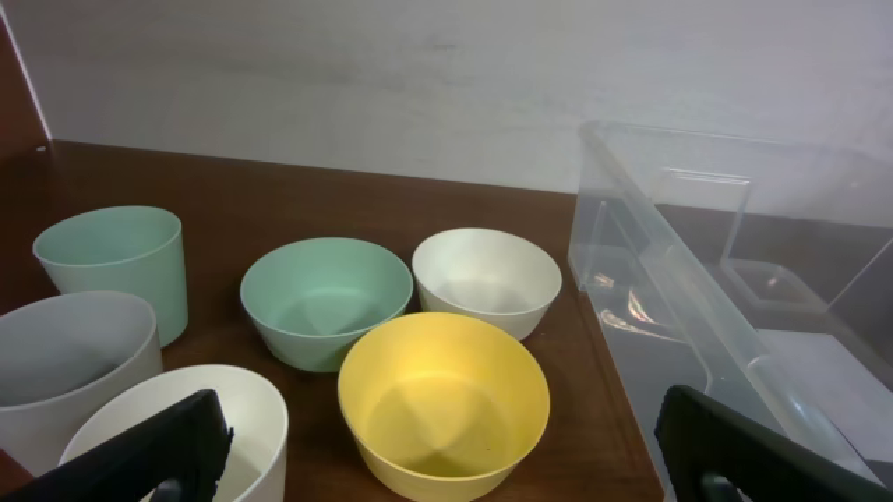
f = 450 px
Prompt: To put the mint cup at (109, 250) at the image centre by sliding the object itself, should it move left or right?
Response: right

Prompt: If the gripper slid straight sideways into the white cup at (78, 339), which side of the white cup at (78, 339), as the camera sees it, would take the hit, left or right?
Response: right

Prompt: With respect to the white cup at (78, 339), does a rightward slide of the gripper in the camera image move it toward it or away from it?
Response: away from it

